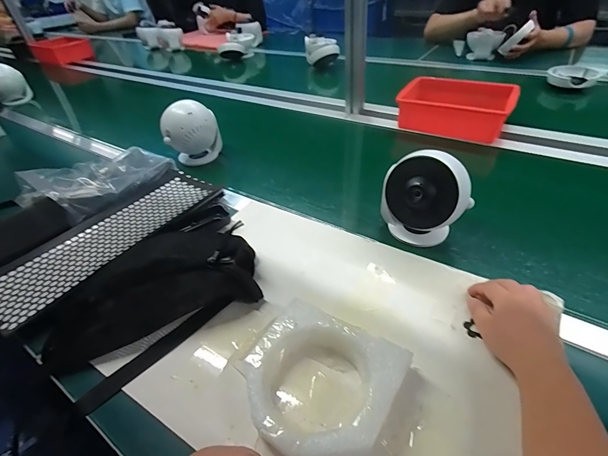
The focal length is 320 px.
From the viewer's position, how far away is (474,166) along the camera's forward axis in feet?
2.334

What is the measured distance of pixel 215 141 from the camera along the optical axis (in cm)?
76.7

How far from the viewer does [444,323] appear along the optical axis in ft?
1.292

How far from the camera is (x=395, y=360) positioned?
1.072 ft

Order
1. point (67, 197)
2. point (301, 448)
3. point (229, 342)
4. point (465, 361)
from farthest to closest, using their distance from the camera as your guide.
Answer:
1. point (67, 197)
2. point (229, 342)
3. point (465, 361)
4. point (301, 448)

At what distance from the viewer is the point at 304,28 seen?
2295 millimetres

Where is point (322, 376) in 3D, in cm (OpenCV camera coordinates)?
(2.1, 16.6, 36.2)

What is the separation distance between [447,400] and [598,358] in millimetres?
181

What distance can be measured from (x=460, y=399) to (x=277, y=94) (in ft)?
3.387

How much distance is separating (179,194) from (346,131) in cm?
46.0

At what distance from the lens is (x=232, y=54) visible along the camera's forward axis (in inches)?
55.89

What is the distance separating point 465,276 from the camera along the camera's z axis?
443 mm

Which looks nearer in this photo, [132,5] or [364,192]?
[364,192]

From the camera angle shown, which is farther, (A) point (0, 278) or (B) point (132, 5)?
(B) point (132, 5)

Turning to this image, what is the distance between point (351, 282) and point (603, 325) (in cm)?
29.7

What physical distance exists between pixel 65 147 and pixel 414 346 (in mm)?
1139

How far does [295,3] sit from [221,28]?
31.54 inches

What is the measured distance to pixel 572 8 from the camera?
1.278 metres

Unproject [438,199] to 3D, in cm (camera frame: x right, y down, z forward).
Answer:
(18.8, -3.9, 45.0)

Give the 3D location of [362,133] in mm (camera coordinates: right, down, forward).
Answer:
(159, -253, 864)

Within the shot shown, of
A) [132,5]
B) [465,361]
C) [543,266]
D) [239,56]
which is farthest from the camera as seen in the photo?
[132,5]

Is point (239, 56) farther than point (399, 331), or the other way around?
point (239, 56)

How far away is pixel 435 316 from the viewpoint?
0.401m
